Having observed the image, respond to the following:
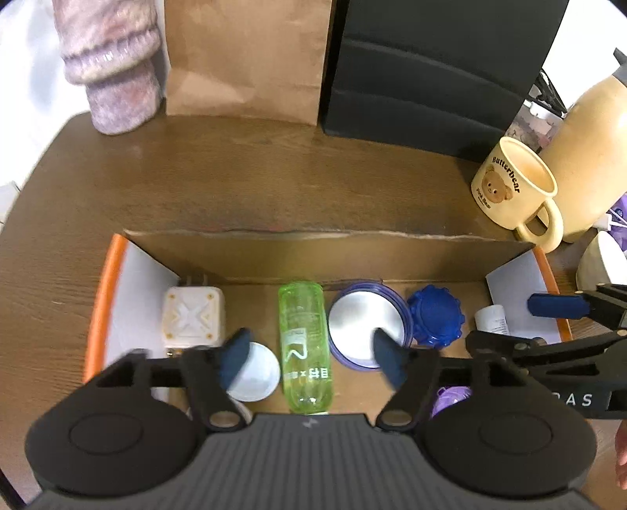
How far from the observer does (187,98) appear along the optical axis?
1.033 feet

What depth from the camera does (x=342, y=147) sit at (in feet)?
1.086

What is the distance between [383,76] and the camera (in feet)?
0.891

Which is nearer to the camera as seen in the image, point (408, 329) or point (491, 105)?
point (408, 329)

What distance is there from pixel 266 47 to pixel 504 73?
11.22 inches

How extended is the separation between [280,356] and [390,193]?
20.5 cm

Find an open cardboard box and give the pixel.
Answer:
[314, 243]

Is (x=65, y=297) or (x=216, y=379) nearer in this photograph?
(x=216, y=379)

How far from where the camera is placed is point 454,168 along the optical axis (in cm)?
34.9

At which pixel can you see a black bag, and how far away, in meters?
[439,67], 0.252 meters

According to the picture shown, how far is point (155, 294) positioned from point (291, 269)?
0.101 meters

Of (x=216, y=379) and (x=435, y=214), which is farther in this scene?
(x=435, y=214)

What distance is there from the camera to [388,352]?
0.363 feet

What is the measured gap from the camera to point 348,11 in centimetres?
20.9

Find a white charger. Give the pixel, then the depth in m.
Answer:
[194,318], 0.176 m

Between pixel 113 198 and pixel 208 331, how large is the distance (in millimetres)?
201

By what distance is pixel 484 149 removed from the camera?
34.4 centimetres

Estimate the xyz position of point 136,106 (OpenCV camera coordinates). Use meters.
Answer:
(-0.228, -0.202, 0.292)

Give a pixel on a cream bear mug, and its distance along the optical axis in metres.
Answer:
(513, 184), 0.259 metres

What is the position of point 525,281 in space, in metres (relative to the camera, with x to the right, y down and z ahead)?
(0.192, 0.018, 0.212)

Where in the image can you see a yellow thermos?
[592, 157]

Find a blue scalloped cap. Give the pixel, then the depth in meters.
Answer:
[433,322], 0.214 meters

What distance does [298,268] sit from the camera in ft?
0.704
